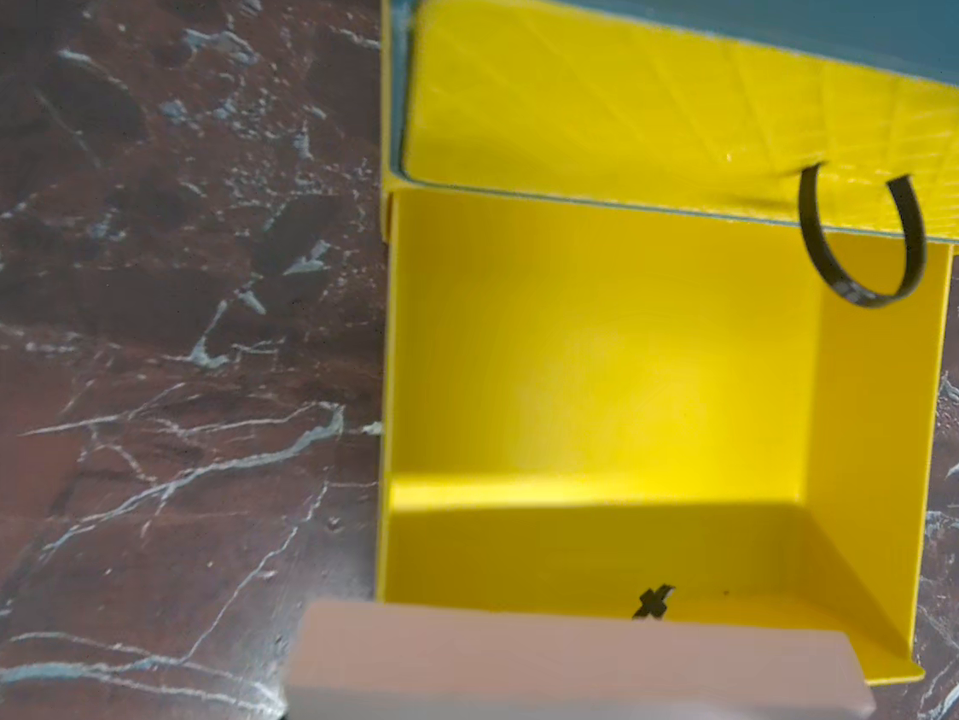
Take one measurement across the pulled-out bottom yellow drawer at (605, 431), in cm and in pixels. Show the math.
Actual span ≈ 19.6 cm
Edges: (386, 409), (928, 464)
Apparent span = √((928 - 386)² + (464 - 409)²) = 545 px
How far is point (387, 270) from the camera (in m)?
0.20
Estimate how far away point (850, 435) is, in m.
0.24
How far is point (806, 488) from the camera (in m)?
0.26
